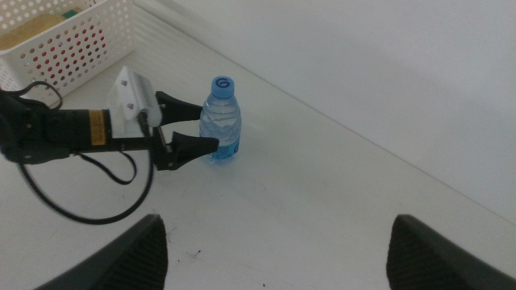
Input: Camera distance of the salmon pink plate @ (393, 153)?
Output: Not in view.
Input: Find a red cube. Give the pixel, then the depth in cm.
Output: No red cube in view.
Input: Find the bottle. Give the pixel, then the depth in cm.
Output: (222, 121), 53.1 centimetres
